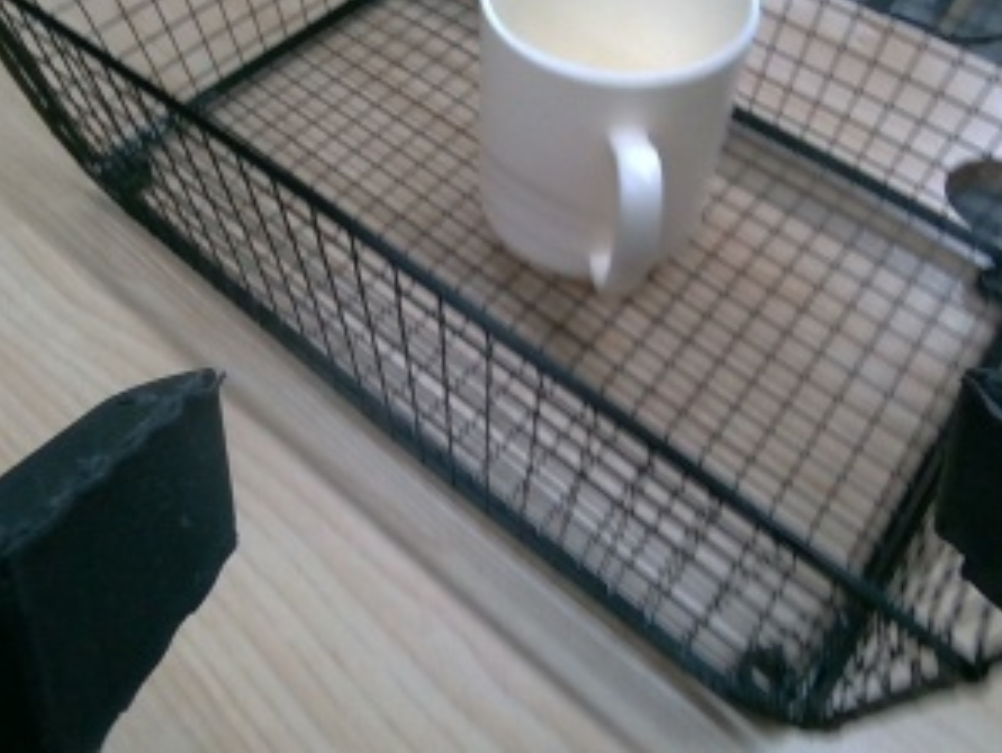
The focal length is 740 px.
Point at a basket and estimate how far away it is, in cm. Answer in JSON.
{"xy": [689, 427], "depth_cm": 24.4}
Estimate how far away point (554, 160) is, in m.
0.216
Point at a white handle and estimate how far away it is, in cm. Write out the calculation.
Location: (625, 258)
Edges: (618, 290), (644, 137)
Size in pixels = sqrt((644 - 618)^2 + (290 - 137)^2) = 155 px
True size ≈ 4.5 cm
Distance from the camera = focal length * true size / size in pixels = 740 * 4.5 / 155 = 21.5 cm
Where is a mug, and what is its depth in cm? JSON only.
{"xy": [619, 18], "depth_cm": 25.9}
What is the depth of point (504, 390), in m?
0.251
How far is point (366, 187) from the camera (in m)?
0.298
